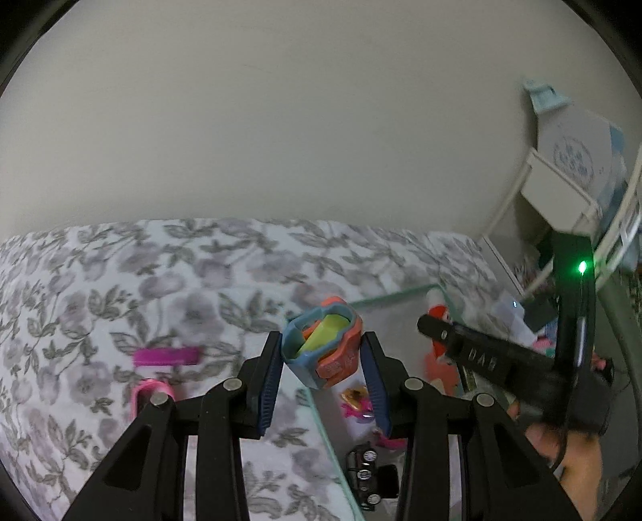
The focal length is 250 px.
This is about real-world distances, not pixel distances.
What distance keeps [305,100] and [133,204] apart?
34.1 cm

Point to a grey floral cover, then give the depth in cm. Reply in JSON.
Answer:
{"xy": [160, 289], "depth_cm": 27.1}

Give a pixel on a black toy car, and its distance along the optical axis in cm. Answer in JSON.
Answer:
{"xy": [367, 477], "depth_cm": 15.5}

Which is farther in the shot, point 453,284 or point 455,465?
point 453,284

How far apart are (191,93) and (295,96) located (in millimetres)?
154

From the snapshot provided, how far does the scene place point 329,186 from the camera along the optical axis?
401mm

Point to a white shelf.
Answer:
(562, 196)

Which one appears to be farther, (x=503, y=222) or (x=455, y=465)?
(x=503, y=222)

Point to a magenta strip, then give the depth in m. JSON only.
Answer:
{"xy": [166, 356], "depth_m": 0.212}

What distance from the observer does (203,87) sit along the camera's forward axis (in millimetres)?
243

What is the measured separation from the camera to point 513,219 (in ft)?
1.739

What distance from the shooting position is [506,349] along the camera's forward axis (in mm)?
99

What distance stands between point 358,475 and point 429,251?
1.275ft

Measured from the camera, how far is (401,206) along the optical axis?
0.450 meters

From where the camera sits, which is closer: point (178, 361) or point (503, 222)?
point (178, 361)

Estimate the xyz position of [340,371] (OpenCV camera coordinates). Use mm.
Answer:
(9, 42, 103)

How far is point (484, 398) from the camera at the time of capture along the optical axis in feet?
0.198

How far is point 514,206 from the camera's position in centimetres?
49.8

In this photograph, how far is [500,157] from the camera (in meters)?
0.385

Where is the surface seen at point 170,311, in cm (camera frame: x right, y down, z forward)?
(-17.8, 4.3, 25.4)

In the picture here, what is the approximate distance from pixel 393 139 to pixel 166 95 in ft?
1.200
